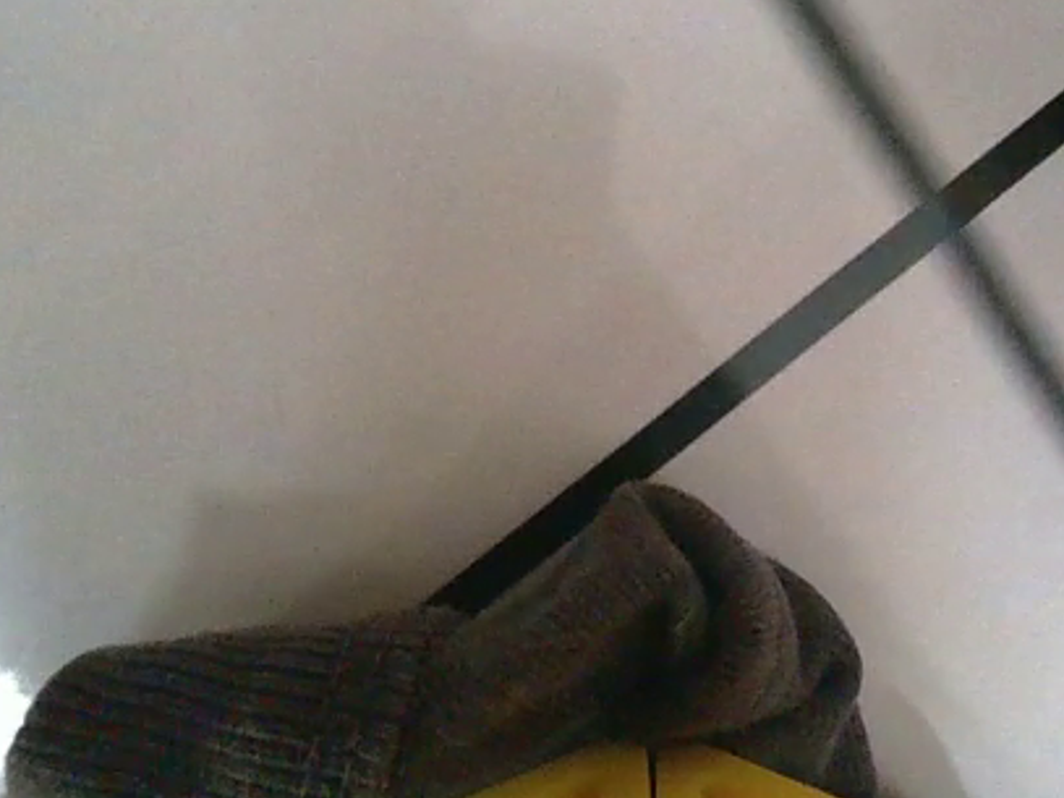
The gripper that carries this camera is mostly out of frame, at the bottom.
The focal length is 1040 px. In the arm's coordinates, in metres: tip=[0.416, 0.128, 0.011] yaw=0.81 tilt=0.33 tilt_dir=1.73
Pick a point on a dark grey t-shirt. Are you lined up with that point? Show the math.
Dark grey t-shirt: pixel (362, 728)
Where the gripper would land: (636, 771)
Gap right in the picture ≈ -0.024 m
Gap up in the picture ≈ 0.015 m
Picture right, in the arm's axes = (cos(yaw), sin(yaw)) = (cos(0.81), sin(0.81)) = (0.689, 0.724)
Picture up, in the arm's axes = (-sin(yaw), cos(yaw)) = (-0.724, 0.689)
Move = gap right × picture right + gap up × picture up = -0.024 × (0.689, 0.724) + 0.015 × (-0.724, 0.689) = (-0.027, -0.007) m
Goal = tip + move = (0.416, 0.128) + (-0.027, -0.007) = (0.389, 0.121) m
Length of the move = √((-0.027)² + (-0.007)²) = 0.028 m
Lined up (within 0.02 m)? 0.028 ≥ 0.02, so no
